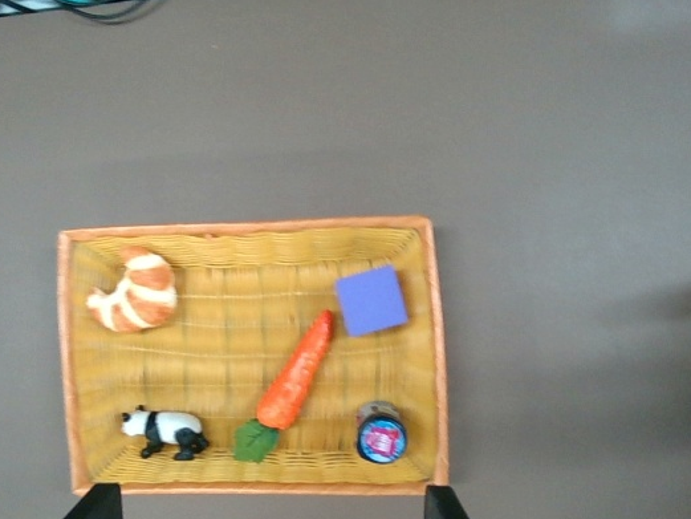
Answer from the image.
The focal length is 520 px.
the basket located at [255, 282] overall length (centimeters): 39.7
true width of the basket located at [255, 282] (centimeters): 27.9
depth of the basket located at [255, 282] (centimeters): 59.2
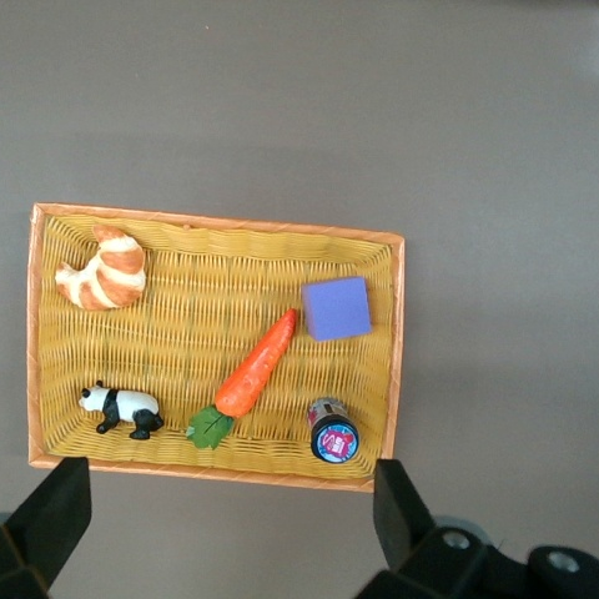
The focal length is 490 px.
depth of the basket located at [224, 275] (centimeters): 56.9
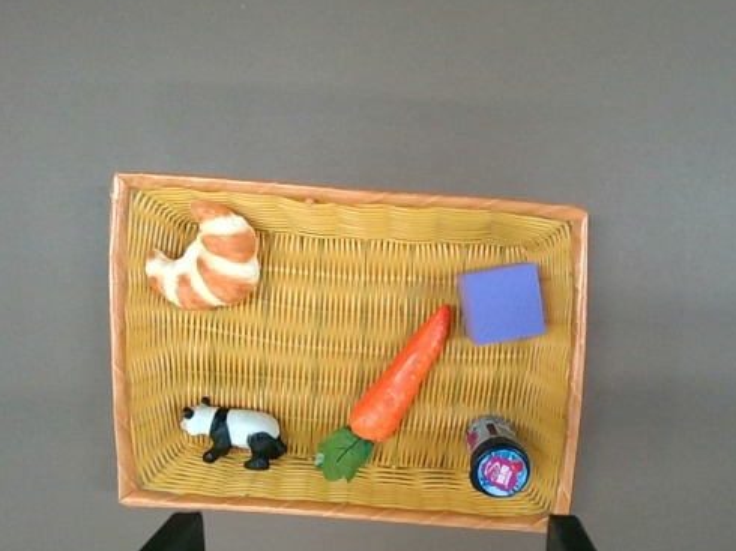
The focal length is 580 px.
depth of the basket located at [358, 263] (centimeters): 54.2
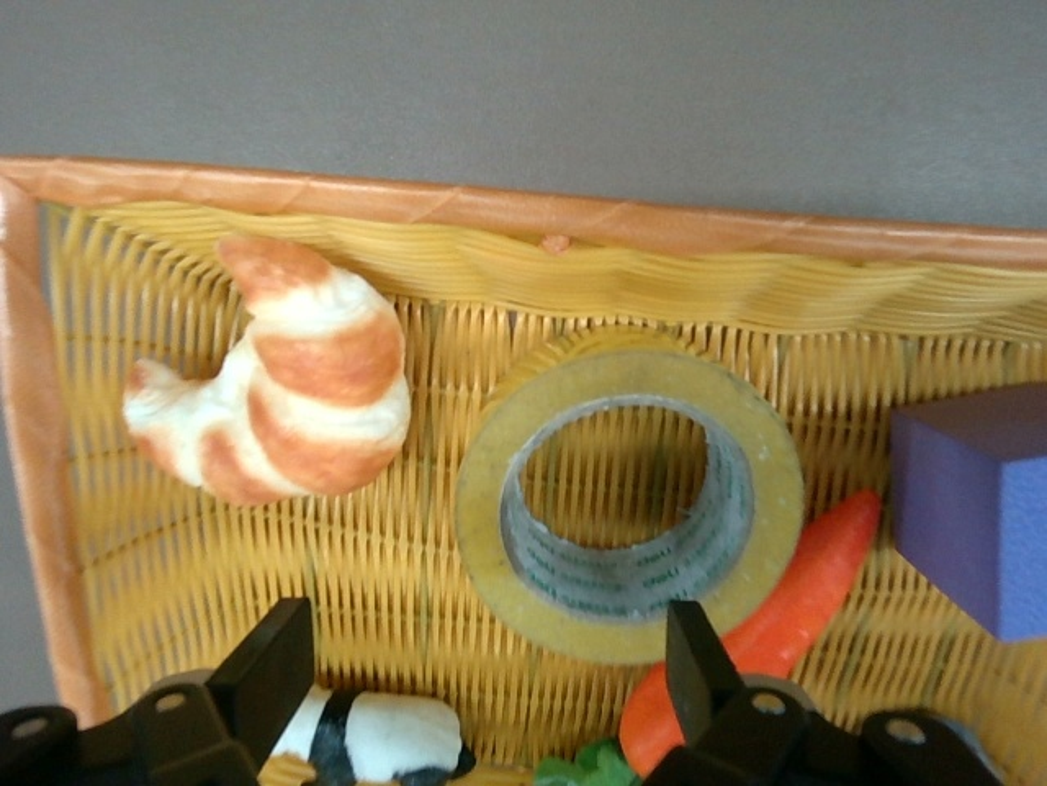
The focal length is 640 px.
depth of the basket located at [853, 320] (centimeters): 22.2
